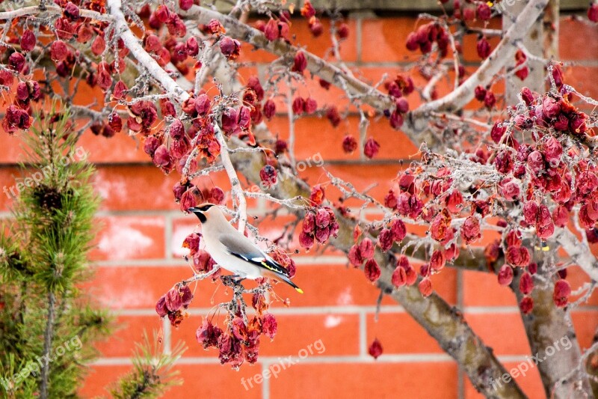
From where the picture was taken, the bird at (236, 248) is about 1.3 metres away.
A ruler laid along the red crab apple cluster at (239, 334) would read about 0.1 metres.
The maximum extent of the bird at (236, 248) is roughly 0.2 metres.
